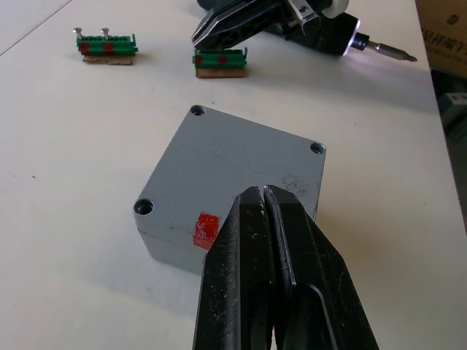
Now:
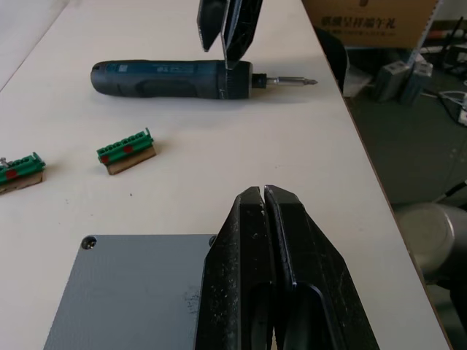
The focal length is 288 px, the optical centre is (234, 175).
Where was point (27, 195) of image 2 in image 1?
[116, 71]
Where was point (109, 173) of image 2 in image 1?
[196, 75]
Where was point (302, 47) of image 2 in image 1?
[403, 28]
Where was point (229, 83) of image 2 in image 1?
[331, 33]
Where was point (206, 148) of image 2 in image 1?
[293, 86]
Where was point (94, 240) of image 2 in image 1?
[201, 112]
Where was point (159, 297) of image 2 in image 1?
[259, 174]
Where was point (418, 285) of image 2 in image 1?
out of view
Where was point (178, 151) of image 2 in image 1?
[265, 80]
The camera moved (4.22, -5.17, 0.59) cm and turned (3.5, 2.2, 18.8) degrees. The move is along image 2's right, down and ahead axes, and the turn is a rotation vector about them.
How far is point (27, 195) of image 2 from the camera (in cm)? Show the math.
Match in image 1: (116, 71)
Lens distortion: small
Without the rotation = (116, 71) rotated by (-3.5, -2.2, -18.8) degrees = (80, 134)
Disparity in y = 134 - 195 = -61 px
Pixels from centre = 134 - 175 = -41 px
Depth = (focal length × move down - pixels from centre × move ahead) / disparity = (288 × (-5.17) - (-41) × 0.59) / (-61) = (-1488.96 - (-24.19)) / (-61) = -1464.77 / (-61) = 24.0 cm
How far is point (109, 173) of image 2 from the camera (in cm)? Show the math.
Match in image 1: (196, 75)
Lens distortion: small
Without the rotation = (196, 75) rotated by (-3.5, -2.2, -18.8) degrees = (158, 112)
Disparity in y = 112 - 173 = -61 px
Pixels from centre = 112 - 175 = -63 px
Depth = (focal length × move down - pixels from centre × move ahead) / disparity = (288 × (-5.17) - (-63) × 0.59) / (-61) = (-1488.96 - (-37.17)) / (-61) = -1451.79 / (-61) = 23.8 cm
